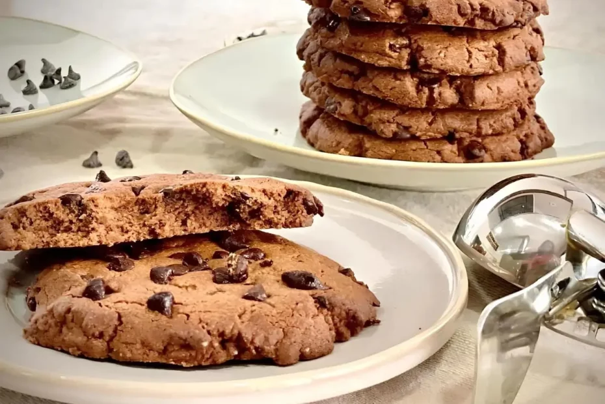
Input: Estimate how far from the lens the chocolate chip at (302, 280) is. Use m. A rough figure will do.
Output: 0.29
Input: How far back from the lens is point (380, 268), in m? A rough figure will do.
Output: 0.33
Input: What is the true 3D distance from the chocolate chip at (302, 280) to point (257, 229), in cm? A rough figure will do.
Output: 3
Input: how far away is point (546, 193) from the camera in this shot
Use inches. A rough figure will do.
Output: 13
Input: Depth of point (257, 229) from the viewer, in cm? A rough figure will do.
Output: 31
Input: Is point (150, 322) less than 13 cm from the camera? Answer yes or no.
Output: no
